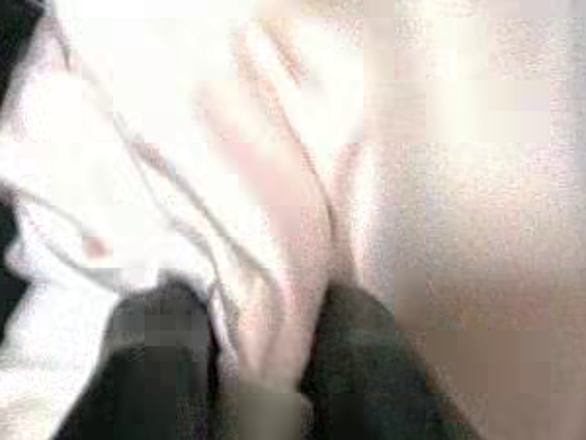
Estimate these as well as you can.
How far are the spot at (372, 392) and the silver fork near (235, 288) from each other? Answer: There isn't a silver fork in this view.
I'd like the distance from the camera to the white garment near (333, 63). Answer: 3.9 inches
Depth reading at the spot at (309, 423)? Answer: 3.0 inches
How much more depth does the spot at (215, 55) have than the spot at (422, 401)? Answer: 0.9 inches
